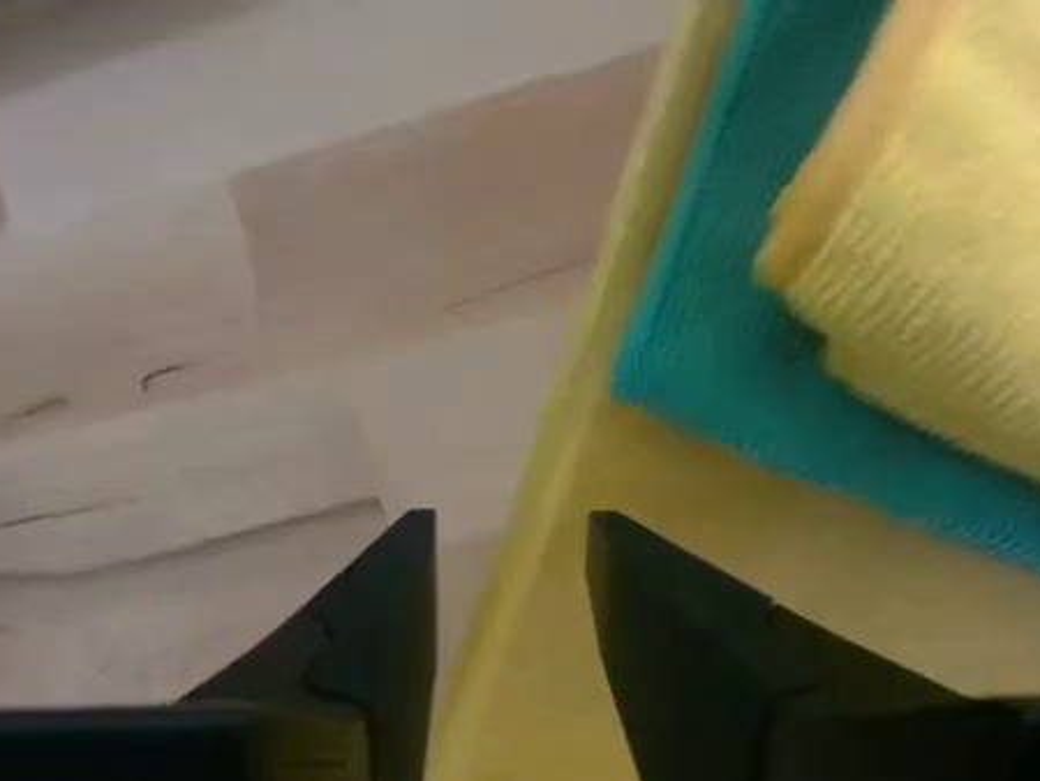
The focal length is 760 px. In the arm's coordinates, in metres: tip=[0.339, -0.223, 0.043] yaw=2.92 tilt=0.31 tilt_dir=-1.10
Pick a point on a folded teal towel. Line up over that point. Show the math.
Folded teal towel: at (766, 347)
Going straight down, the gripper lands at: (554, 478)
Offset right in the picture ~ 0.037 m
Offset up in the picture ~ 0.028 m
Picture right, in the arm's axes = (cos(yaw), sin(yaw)) = (cos(2.92), sin(2.92)) = (-0.976, 0.220)
Picture up, in the arm's axes = (-sin(yaw), cos(yaw)) = (-0.220, -0.976)
Move = offset right * picture right + offset up * picture up = 0.037 * (-0.976, 0.220) + 0.028 * (-0.220, -0.976) = (-0.042, -0.019) m
Target = tip + move = (0.339, -0.223) + (-0.042, -0.019) = (0.297, -0.242) m
Length of the move = sqrt((-0.042)**2 + (-0.019)**2) = 0.046 m
Lined up before moving (within 0.02 m)? 0.046 >= 0.02, so no
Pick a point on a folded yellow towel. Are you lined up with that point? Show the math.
Folded yellow towel: at (1018, 209)
Going straight down, the gripper lands at: (554, 478)
Offset right in the picture ~ 0.064 m
Offset up in the picture ~ 0.047 m
Picture right, in the arm's axes = (cos(yaw), sin(yaw)) = (cos(2.92), sin(2.92)) = (-0.976, 0.220)
Picture up, in the arm's axes = (-sin(yaw), cos(yaw)) = (-0.220, -0.976)
Move = offset right * picture right + offset up * picture up = 0.064 * (-0.976, 0.220) + 0.047 * (-0.220, -0.976) = (-0.073, -0.032) m
Target = tip + move = (0.339, -0.223) + (-0.073, -0.032) = (0.266, -0.255) m
Length of the move = sqrt((-0.073)**2 + (-0.032)**2) = 0.080 m
Lined up (within 0.02 m)? 0.080 >= 0.02, so no
